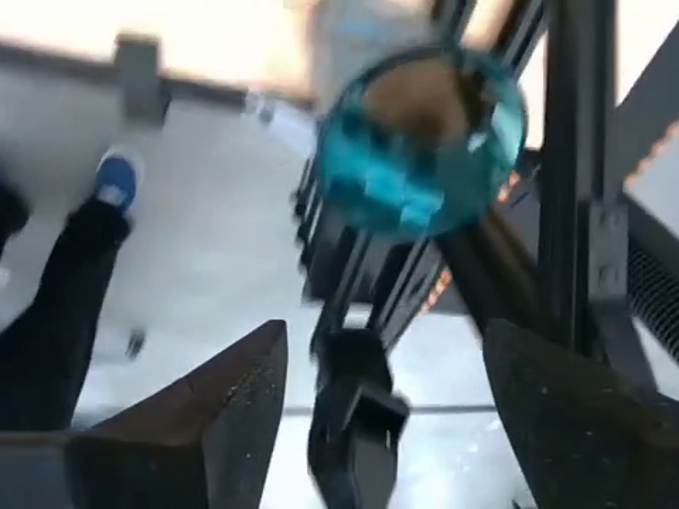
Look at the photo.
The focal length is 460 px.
camera-to-surface at x=461, y=112 distance	0.185 metres
true distance the surface at x=502, y=293 to the surface at x=231, y=272	1.508 metres
the surface at x=369, y=191 depth (from camera)	0.206 metres
straight-line distance the surface at x=392, y=317 to the surface at x=413, y=354	1.772 metres
far object the surface at x=364, y=481 vs the surface at x=413, y=354	the surface at x=413, y=354
depth of the surface at x=502, y=293	0.195 metres
the surface at x=392, y=317/the surface at x=231, y=272 closer to camera	the surface at x=392, y=317
